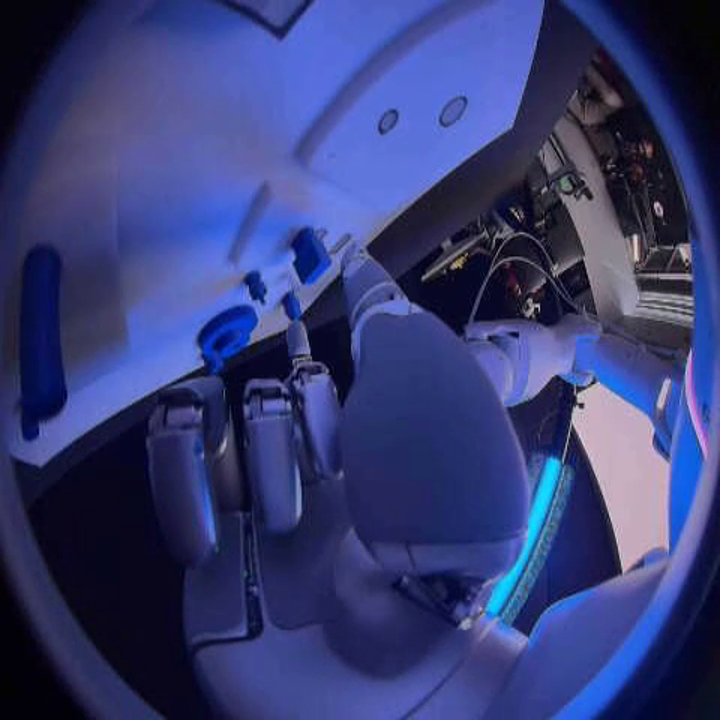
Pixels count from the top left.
Where along the depth axis is the point at column 476, row 242, counting from the camera? (in centimeters) Format: JSON
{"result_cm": 118.7}

At which pixel can you see a small blue block, and how far away, in centimeters? Format: JSON
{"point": [311, 252], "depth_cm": 12.0}

